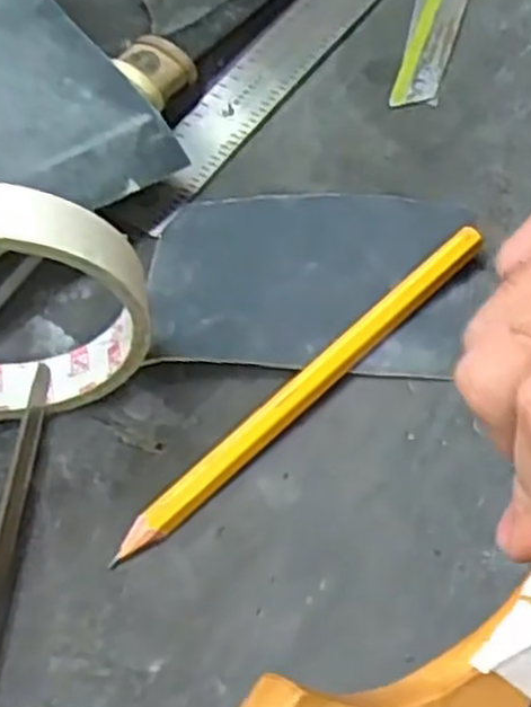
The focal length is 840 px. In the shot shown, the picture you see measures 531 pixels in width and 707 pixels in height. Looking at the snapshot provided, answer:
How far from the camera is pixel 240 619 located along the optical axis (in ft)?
0.776

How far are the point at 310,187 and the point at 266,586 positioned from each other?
0.148 metres

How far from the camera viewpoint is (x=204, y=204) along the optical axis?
1.043 feet

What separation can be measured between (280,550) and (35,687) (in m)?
0.076

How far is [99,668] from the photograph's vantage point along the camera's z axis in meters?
0.237

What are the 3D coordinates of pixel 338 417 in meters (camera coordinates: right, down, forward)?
(0.024, 0.021, 0.264)

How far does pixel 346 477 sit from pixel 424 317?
0.062 m

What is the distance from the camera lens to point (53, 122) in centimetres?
31.8

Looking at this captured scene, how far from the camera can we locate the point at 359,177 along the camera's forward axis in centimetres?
31.4

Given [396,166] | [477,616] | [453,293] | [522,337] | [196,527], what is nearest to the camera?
[522,337]

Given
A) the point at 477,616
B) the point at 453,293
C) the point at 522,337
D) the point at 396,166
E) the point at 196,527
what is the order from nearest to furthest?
1. the point at 522,337
2. the point at 477,616
3. the point at 196,527
4. the point at 453,293
5. the point at 396,166

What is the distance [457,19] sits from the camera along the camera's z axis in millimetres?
353

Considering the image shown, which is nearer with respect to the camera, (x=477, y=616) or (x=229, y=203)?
(x=477, y=616)

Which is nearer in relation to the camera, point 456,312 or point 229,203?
point 456,312

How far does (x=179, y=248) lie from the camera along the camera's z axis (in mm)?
308

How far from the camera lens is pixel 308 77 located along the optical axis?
34.7 cm

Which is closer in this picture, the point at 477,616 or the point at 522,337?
the point at 522,337

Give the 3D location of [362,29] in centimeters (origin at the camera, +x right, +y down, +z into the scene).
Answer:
(4.2, -13.4, 35.7)

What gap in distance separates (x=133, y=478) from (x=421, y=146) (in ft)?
0.536

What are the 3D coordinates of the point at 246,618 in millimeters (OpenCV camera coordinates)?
(-5, 76, 236)

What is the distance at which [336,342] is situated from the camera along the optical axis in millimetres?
267

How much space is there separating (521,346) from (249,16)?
233mm

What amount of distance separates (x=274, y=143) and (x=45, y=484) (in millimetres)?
154
